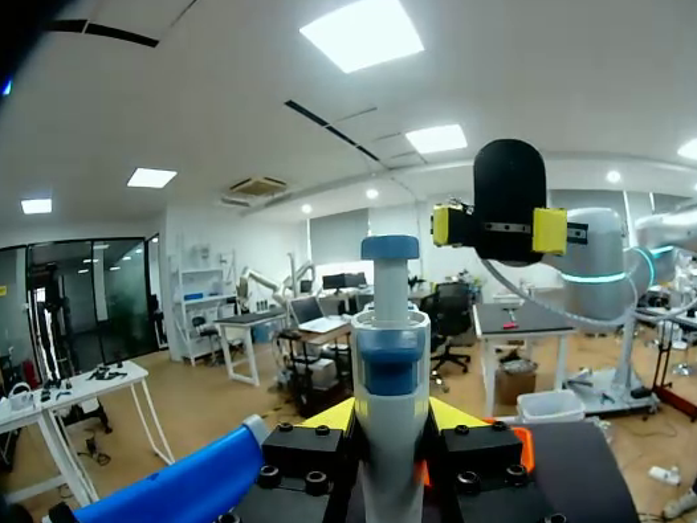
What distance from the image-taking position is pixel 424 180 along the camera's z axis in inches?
166.32

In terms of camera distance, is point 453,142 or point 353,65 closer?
point 353,65

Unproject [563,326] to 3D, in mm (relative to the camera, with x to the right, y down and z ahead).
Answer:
(1348, 380, 1360)

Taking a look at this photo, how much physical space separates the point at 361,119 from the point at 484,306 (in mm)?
2164

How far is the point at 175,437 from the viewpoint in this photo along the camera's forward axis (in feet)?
5.515

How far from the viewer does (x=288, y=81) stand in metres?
1.803

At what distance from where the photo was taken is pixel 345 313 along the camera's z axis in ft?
18.033

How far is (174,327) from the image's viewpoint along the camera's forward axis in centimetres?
401.1

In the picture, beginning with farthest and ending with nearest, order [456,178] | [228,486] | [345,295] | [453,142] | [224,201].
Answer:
[345,295], [224,201], [456,178], [453,142], [228,486]

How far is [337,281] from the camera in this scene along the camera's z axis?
6.022 m

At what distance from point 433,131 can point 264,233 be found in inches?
164.79

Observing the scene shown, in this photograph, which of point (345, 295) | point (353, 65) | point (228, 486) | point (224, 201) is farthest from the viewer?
point (345, 295)

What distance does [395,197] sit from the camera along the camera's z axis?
17.118 feet

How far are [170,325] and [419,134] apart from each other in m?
4.671

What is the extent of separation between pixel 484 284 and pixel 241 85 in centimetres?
472.8

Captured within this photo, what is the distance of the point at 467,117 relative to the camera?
236.0 centimetres

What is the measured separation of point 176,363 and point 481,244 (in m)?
4.935

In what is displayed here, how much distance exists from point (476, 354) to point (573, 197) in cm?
359.4

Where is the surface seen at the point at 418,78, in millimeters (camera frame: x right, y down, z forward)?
(476, -1458, 1826)

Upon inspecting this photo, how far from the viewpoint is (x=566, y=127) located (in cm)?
209.9

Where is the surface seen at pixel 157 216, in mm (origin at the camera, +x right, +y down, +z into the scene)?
(-3601, -941, 4336)

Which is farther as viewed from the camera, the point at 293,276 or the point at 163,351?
the point at 163,351

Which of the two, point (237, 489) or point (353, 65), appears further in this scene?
point (353, 65)
